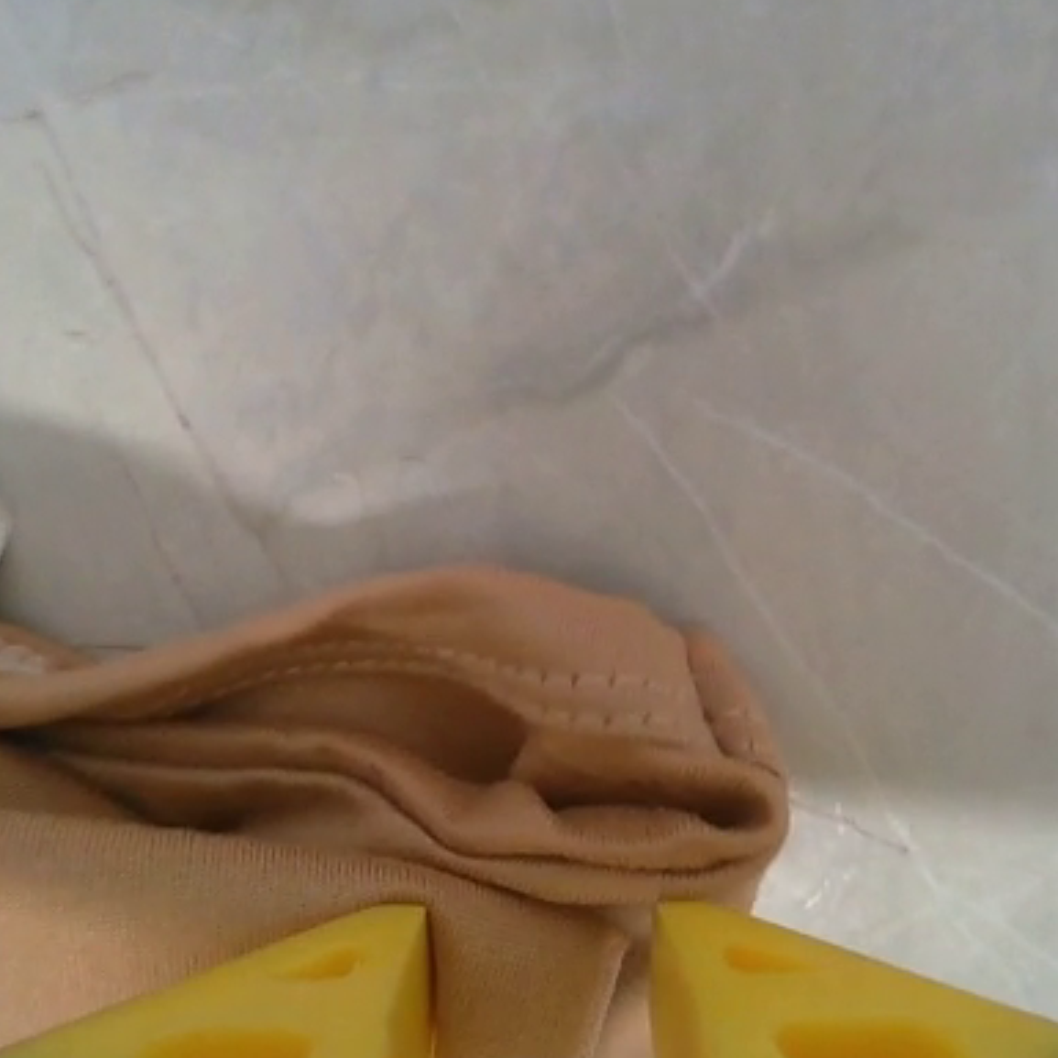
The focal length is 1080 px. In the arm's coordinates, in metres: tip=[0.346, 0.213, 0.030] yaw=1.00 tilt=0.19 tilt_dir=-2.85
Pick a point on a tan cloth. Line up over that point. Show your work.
Tan cloth: pixel (509, 754)
Where the gripper would land: (540, 960)
Error right in the picture ≈ -0.004 m
Error up in the picture ≈ 0.014 m
Picture right, in the arm's axes = (cos(yaw), sin(yaw)) = (cos(1.00), sin(1.00)) = (0.540, 0.841)
Picture up, in the arm's axes = (-sin(yaw), cos(yaw)) = (-0.841, 0.540)
Move = error right × picture right + error up × picture up = -0.004 × (0.540, 0.841) + 0.014 × (-0.841, 0.540) = (-0.014, 0.004) m
New position = tip + move = (0.346, 0.213) + (-0.014, 0.004) = (0.332, 0.217) m
Distance to move = √((-0.014)² + 0.004²) = 0.015 m
Lined up to begin with (within 0.02 m)? 0.015 < 0.02, so yes
